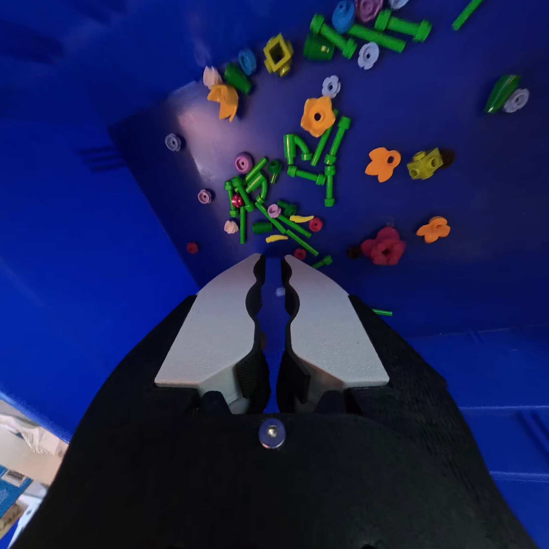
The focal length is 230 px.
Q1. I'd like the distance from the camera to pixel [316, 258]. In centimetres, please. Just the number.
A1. 14.2

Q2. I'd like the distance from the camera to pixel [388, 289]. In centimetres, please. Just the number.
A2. 14.6

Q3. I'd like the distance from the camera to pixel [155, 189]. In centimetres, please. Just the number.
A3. 13.5

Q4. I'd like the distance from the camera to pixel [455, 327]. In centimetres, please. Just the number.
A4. 15.2

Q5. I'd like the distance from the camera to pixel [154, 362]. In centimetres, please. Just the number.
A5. 6.8

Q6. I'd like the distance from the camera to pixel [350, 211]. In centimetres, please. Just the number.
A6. 12.4

